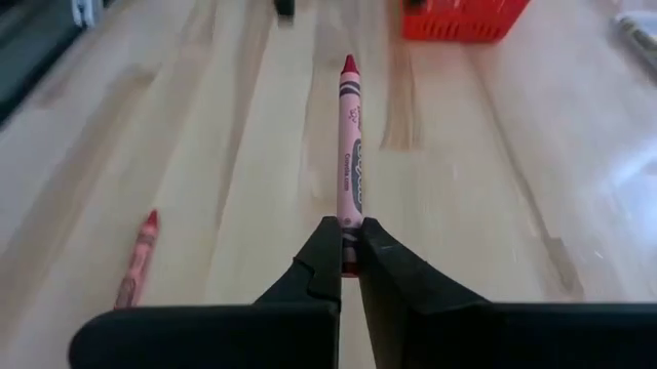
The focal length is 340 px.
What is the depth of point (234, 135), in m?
0.241
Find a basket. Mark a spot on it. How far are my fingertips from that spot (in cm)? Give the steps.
Where the fingertips would meet: pixel (357, 239), depth ≈ 10.9 cm
Basket: pixel (466, 21), depth ≈ 28.4 cm
Ahead = object depth − fingertip depth = 28.4 − 10.9 = 17.5 cm
Right of the fingertips ≈ 11.1 cm
Down from the fingertips ≈ -15.8 cm
Total distance = √(ahead² + right² + down²) = √(17.5² + 11.1² + (-15.8)²) = 26.1 cm
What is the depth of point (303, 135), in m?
0.239
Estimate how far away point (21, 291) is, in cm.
17.6
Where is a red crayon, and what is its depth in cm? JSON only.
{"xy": [130, 288], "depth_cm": 17.0}
